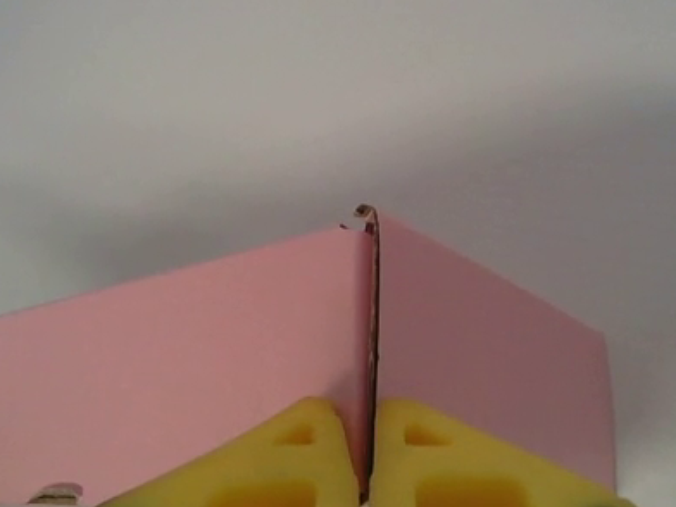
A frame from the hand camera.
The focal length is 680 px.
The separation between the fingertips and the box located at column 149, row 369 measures 1.8 inches.
